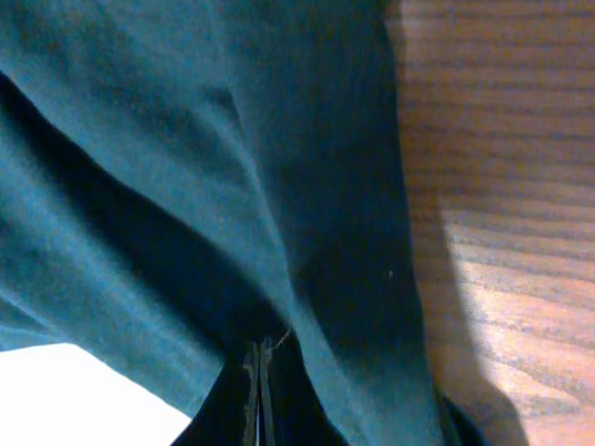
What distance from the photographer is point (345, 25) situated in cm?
10.2

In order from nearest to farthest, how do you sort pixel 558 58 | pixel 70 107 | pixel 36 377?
pixel 558 58 → pixel 70 107 → pixel 36 377

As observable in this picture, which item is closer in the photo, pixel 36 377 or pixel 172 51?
pixel 172 51

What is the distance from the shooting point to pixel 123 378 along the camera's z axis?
0.167 metres

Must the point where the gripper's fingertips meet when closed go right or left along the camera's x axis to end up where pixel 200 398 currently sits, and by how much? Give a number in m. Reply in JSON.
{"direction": "left", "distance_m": 0.029}

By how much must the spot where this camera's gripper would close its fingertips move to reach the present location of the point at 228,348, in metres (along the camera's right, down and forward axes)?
(-0.016, 0.011, 0.049)

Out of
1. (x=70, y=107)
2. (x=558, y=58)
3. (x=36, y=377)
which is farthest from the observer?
(x=36, y=377)

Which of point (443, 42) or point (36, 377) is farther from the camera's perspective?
point (36, 377)

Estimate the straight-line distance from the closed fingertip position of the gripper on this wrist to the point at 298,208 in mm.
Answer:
46

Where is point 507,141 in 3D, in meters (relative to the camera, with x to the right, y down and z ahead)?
(0.054, -0.021, 0.108)

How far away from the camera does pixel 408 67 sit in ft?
0.351

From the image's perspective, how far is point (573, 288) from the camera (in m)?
0.117

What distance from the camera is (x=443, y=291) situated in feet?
0.409

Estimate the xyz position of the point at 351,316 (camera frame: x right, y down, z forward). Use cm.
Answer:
(1.6, 2.9, 12.7)

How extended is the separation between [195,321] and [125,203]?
0.158 ft

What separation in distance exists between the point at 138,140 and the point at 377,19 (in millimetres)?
76

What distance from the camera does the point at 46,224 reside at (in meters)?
0.138

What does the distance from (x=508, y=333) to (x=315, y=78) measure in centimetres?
9.3

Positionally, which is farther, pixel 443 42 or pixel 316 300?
pixel 316 300

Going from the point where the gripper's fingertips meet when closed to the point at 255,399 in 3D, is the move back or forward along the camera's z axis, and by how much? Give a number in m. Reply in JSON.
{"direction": "back", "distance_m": 0.026}

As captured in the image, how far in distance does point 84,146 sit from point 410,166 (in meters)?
0.104

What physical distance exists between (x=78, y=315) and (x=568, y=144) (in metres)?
0.168

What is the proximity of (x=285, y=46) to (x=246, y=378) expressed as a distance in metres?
0.081

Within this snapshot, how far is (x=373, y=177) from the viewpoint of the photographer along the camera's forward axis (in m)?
0.115

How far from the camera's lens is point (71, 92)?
4.73 inches

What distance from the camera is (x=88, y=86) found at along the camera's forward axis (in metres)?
0.119

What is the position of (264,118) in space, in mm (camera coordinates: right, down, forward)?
(-9, -29, 111)
